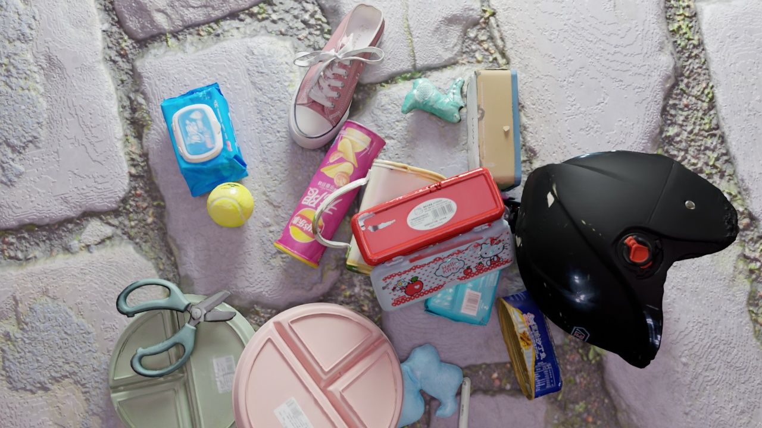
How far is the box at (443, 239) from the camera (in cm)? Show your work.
Edges: (363, 259), (504, 204)
True span across the line of sight ~ 20.2 cm
Apparent span = sqrt((504 - 363)**2 + (259 - 204)**2) = 151 px
Focal length ~ 550 px
Distance = focal length * true span / apparent span = 550 * 20.2 / 151 = 73.6 cm
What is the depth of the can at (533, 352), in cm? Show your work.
Edges: (513, 294), (545, 394)
True span across the line of sight ~ 15.0 cm
Apparent span = sqrt((545 - 513)**2 + (394 - 294)**2) = 105 px
Distance = focal length * true span / apparent span = 550 * 15.0 / 105 = 78.6 cm
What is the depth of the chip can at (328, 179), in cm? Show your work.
Edges: (365, 126), (294, 257)
True span across the line of sight ~ 21.6 cm
Apparent span = sqrt((365 - 294)**2 + (257 - 126)**2) = 149 px
Distance = focal length * true span / apparent span = 550 * 21.6 / 149 = 79.7 cm
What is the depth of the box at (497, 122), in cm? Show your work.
Edges: (497, 69), (501, 191)
True span across the line of sight ~ 17.7 cm
Apparent span = sqrt((501 - 497)**2 + (191 - 69)**2) = 122 px
Distance = focal length * true span / apparent span = 550 * 17.7 / 122 = 79.8 cm
